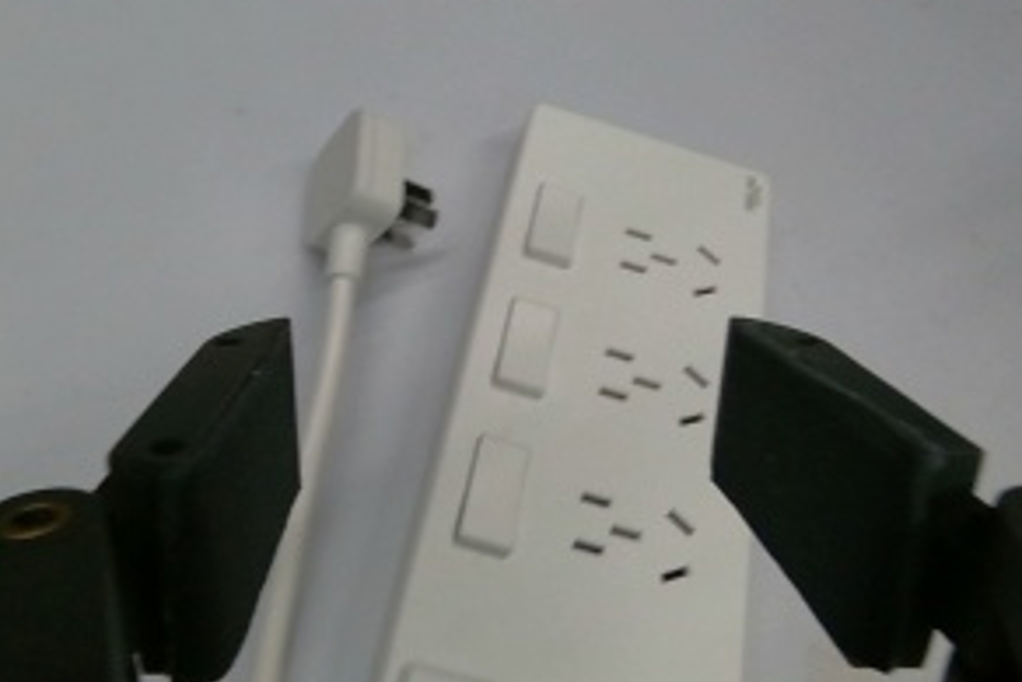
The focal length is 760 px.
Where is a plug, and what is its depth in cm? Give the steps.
Pixel: (369, 204)
Edge pixels: (310, 218), (403, 169)
Apparent size = sqrt((403 - 310)^2 + (218 - 169)^2) = 105 px
Physical size: about 3.3 cm
Distance = focal length * physical size / apparent size = 760 * 3.3 / 105 = 23.9 cm
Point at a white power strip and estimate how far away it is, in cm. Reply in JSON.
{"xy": [558, 673], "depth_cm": 17.7}
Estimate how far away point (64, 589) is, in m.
0.06
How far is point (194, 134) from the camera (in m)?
0.26
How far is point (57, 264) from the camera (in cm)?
22.8
